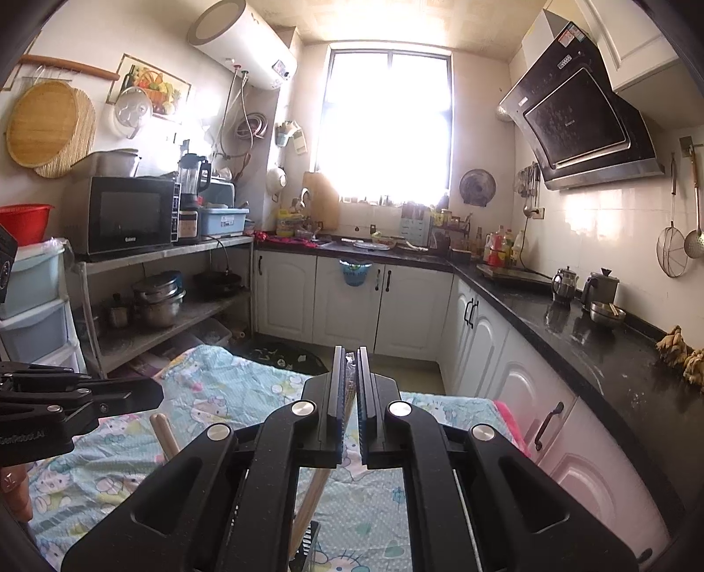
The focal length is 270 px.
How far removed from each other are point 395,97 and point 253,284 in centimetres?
193.7

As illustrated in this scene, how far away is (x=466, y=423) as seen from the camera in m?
0.454

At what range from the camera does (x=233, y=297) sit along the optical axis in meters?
1.513

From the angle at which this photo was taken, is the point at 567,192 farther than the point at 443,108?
No

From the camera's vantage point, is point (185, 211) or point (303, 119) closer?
point (185, 211)

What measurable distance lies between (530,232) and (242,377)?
184.8 centimetres

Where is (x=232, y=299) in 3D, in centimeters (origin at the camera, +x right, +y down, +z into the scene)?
(-69.0, 6.2, 148.3)

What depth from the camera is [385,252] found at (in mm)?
1653

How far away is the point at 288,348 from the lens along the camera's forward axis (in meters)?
1.755

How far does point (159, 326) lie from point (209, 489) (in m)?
1.228

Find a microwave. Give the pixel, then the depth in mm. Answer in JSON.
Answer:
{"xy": [123, 216], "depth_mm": 668}

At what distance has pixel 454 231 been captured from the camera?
6.161 feet

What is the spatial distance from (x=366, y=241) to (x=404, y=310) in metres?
0.620

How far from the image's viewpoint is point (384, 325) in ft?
5.420

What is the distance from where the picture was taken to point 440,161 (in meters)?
1.941

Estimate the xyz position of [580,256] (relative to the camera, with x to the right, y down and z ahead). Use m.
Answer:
(1.125, -0.159, 0.955)

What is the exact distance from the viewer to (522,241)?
1.472 m

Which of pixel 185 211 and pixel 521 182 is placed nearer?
pixel 185 211
